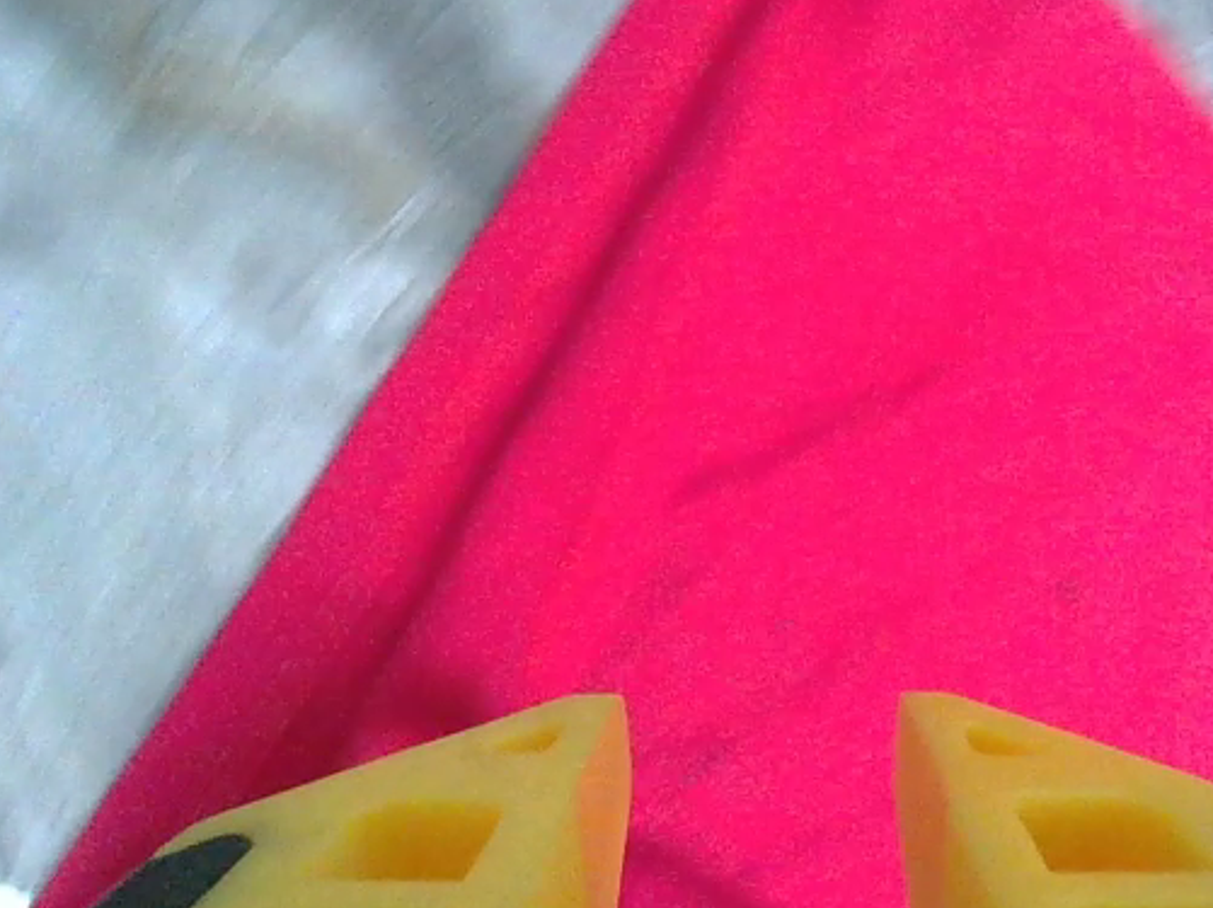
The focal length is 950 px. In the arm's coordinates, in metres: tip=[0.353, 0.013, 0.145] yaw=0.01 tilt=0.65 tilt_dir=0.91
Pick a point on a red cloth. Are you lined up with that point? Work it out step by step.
Red cloth: at (884, 352)
Where the gripper would land if lowered vertically: (515, 572)
Gap right in the image ≈ 0.095 m
Gap up in the image ≈ 0.051 m
Image right, in the arm's axes = (cos(yaw), sin(yaw)) = (cos(0.01), sin(0.01)) = (1.000, 0.010)
Image up, in the arm's axes = (-sin(yaw), cos(yaw)) = (-0.010, 1.000)
Move = gap right × image right + gap up × image up = 0.095 × (1.000, 0.010) + 0.051 × (-0.010, 1.000) = (0.094, 0.052) m
Target = tip + move = (0.353, 0.013) + (0.094, 0.052) = (0.447, 0.065) m
Distance to move = √(0.094² + 0.052²) = 0.107 m
Lined up (within 0.02 m)? 0.107 ≥ 0.02, so no
